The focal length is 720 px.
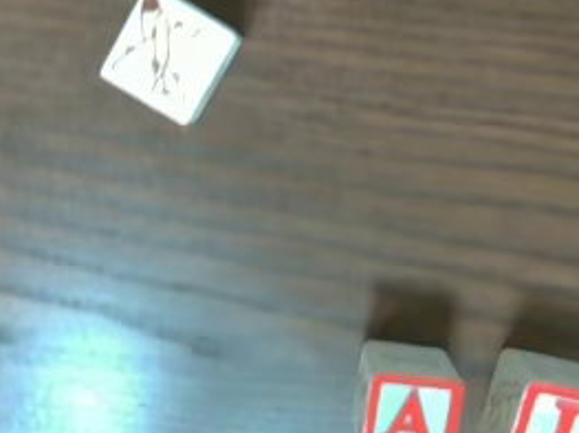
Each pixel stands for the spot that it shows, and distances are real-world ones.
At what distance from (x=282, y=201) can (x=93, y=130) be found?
68 millimetres

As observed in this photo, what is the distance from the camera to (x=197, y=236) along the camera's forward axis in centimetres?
24.7

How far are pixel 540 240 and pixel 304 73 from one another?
3.88 inches

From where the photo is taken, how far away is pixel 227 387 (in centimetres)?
25.6

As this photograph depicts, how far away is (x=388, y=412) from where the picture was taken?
0.226 metres

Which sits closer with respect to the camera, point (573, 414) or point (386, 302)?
point (573, 414)

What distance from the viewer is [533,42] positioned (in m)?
0.236

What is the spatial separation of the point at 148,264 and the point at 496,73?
0.439 feet

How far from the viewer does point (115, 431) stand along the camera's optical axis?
0.259 meters

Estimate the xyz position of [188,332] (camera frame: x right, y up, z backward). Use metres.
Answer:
(-0.036, -0.042, -0.253)

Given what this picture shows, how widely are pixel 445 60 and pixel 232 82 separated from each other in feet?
0.231

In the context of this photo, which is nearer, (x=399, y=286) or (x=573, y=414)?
(x=573, y=414)

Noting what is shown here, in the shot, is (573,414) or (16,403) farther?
(16,403)

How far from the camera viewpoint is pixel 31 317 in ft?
0.827

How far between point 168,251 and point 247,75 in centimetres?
6.6

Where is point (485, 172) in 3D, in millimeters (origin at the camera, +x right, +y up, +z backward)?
(66, 15, -243)

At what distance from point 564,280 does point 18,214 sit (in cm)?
19.1

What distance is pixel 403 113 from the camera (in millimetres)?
240

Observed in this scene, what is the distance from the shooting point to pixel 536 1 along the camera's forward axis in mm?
234

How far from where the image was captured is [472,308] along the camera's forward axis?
0.251 metres

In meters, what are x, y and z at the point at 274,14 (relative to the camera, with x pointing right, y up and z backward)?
(-0.005, 0.066, -0.235)
